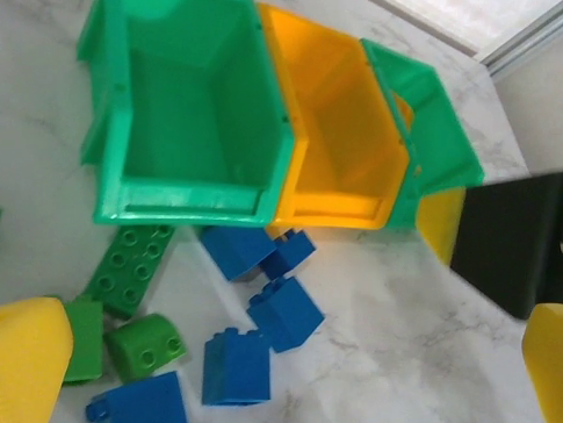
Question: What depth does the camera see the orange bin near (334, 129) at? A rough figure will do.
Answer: I'd estimate 44 centimeters.

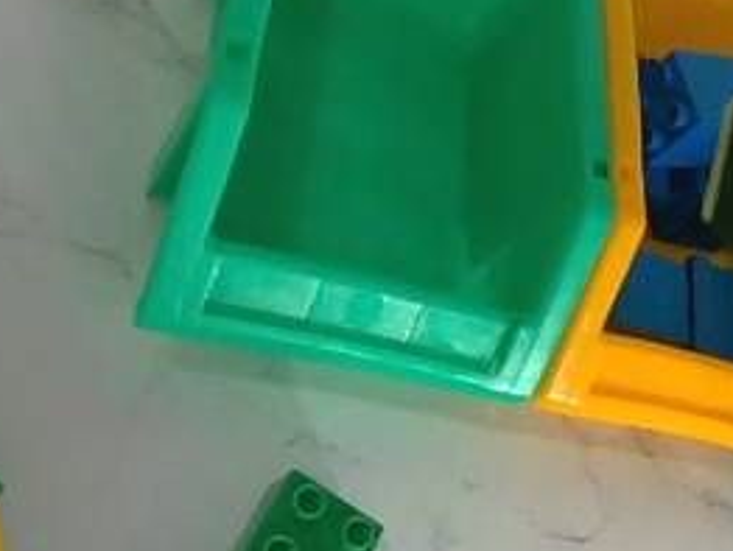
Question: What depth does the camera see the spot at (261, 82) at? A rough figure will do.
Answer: I'd estimate 38 centimeters.

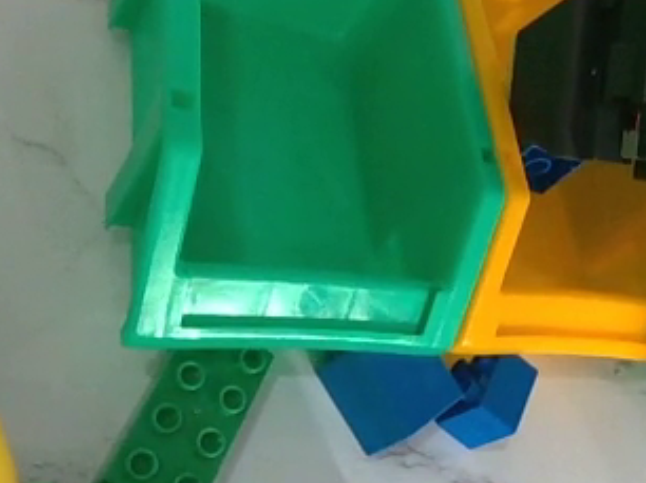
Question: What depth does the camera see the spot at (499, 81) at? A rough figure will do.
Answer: I'd estimate 31 centimeters.

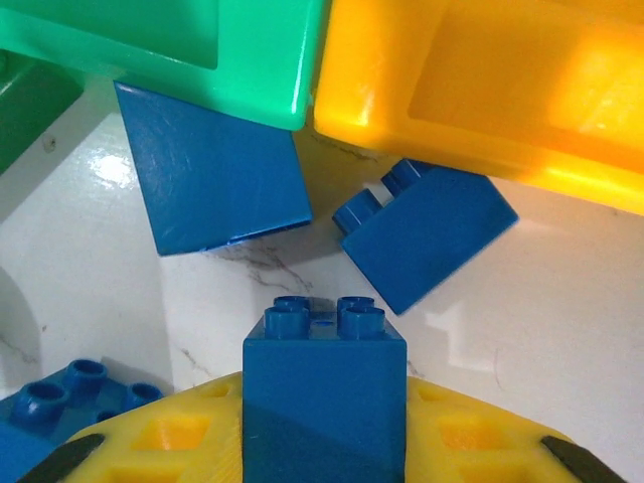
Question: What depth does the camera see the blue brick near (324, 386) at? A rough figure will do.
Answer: I'd estimate 7 centimeters.

